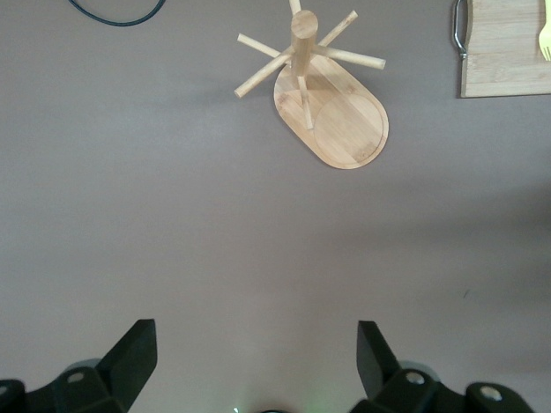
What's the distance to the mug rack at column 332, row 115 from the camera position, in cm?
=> 58.9 cm.
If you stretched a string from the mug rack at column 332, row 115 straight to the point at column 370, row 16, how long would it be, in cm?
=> 17.2 cm.
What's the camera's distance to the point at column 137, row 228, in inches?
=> 25.6 in.
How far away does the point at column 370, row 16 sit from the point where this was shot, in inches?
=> 22.3 in.
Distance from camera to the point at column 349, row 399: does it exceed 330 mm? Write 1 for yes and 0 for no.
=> 1
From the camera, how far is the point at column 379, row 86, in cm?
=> 58.4 cm.
